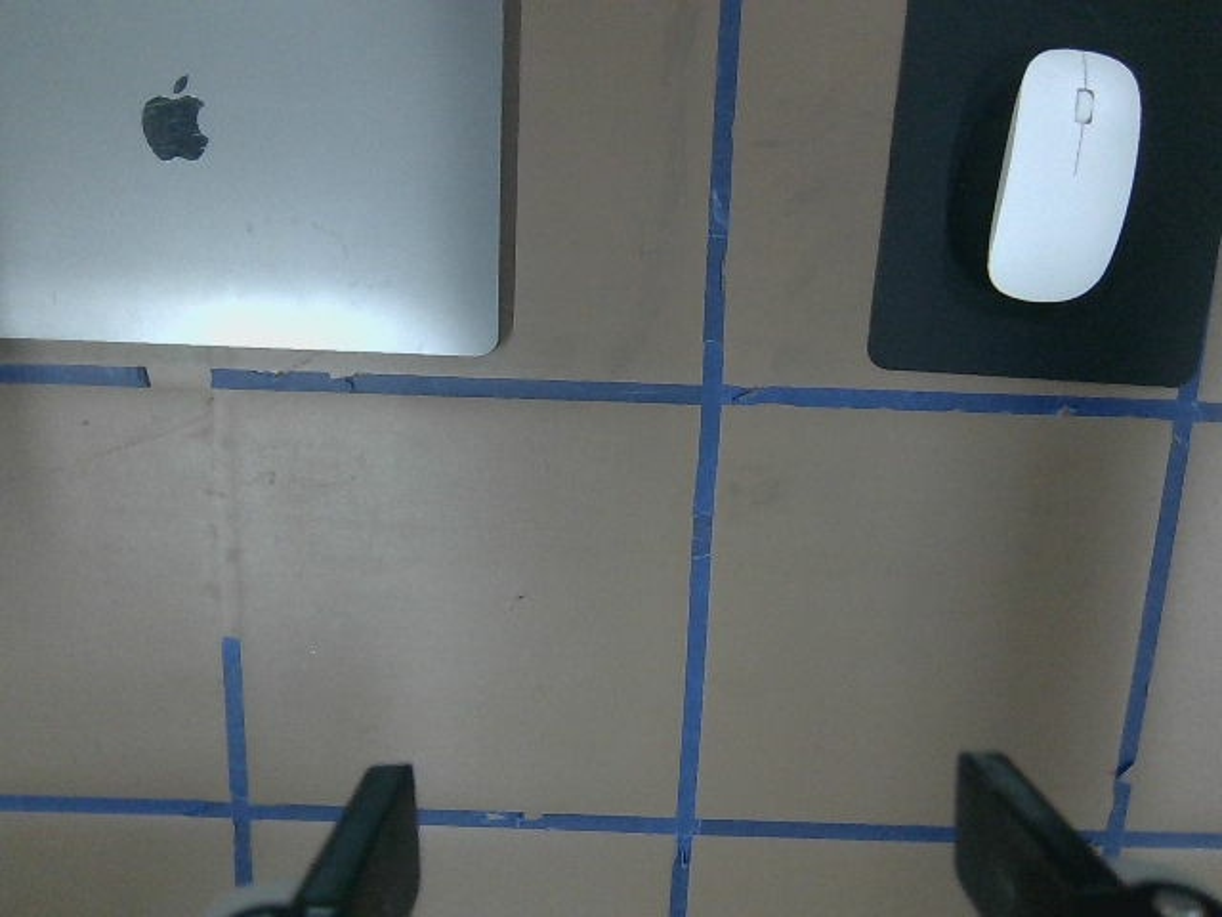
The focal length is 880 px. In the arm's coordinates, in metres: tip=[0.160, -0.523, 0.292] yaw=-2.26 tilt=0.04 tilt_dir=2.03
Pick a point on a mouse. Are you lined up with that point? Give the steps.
Mouse: at (1066, 176)
Spot straight below the gripper: (651, 496)
Gap right in the image ≈ 0.189 m
Gap up in the image ≈ 0.149 m
Image right, in the arm's axes = (cos(yaw), sin(yaw)) = (cos(-2.26), sin(-2.26)) = (-0.636, -0.772)
Image up, in the arm's axes = (-sin(yaw), cos(yaw)) = (0.772, -0.636)
Move = gap right * image right + gap up * image up = 0.189 * (-0.636, -0.772) + 0.149 * (0.772, -0.636) = (-0.005, -0.241) m
New position = tip + move = (0.160, -0.523) + (-0.005, -0.241) = (0.155, -0.764) m
Distance to move = sqrt((-0.005)^2 + (-0.241)^2) = 0.241 m
Lined up (within 0.02 m)? 0.241 >= 0.02, so no
